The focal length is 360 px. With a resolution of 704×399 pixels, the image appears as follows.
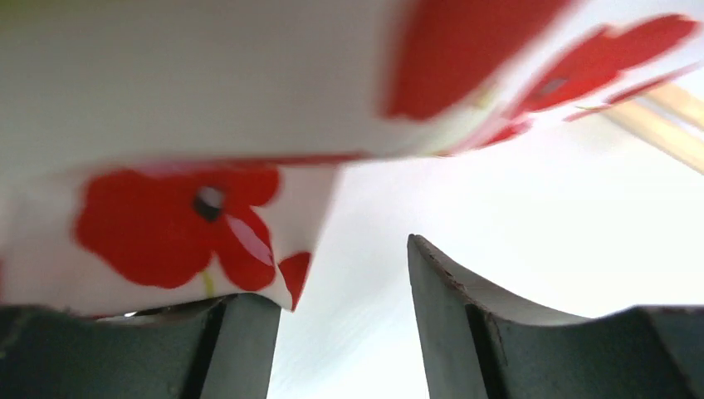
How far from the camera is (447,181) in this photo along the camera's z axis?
26.7 cm

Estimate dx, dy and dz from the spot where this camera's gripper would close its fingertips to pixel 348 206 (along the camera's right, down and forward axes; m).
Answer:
(0.000, -0.013, 0.108)

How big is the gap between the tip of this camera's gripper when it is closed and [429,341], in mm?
53

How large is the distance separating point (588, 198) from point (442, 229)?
11.5 centimetres

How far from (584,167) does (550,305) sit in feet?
0.35

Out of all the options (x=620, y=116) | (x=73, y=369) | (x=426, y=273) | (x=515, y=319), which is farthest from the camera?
(x=620, y=116)

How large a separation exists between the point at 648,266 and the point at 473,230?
0.13 meters

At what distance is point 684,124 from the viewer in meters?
0.26

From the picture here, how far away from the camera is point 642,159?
0.906ft

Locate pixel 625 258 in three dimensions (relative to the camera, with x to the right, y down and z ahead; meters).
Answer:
(0.201, 0.042, 0.260)

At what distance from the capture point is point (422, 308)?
12.3cm

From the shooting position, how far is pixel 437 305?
0.10 meters

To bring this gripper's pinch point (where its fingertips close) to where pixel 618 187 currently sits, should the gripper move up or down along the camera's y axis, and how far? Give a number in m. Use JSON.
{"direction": "up", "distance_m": 0.027}

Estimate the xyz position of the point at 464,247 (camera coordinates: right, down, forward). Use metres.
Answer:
(0.082, 0.033, 0.257)

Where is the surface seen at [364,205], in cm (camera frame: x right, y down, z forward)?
(1.0, 0.4, 25.9)

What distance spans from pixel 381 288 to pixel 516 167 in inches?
5.40

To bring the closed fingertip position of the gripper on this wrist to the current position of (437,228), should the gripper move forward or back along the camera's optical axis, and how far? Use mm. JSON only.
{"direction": "forward", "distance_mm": 110}

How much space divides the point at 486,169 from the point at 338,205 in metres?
0.12

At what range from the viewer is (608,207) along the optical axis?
0.27 meters

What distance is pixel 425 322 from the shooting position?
0.12 m

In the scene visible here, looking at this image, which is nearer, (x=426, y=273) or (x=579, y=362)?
(x=579, y=362)

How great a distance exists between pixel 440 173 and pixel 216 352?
0.22 m

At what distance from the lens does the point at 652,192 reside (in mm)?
271

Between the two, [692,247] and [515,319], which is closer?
[515,319]

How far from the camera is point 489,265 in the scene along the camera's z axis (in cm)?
25.5

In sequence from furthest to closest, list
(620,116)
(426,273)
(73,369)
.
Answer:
(620,116), (426,273), (73,369)
